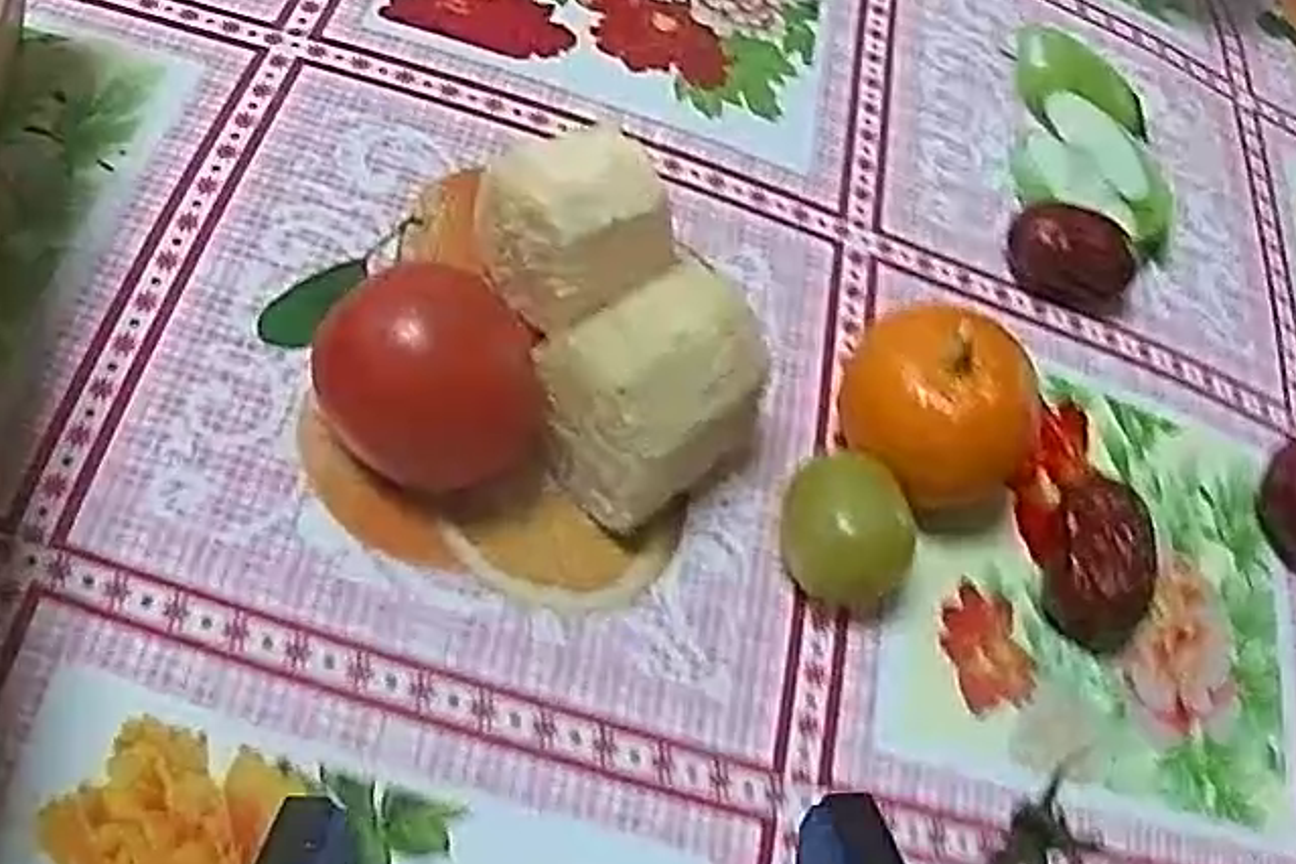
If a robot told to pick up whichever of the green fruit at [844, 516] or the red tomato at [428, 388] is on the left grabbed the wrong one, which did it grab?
the green fruit
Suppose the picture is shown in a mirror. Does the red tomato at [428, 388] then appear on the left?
no
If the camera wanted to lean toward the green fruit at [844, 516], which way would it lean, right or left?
right
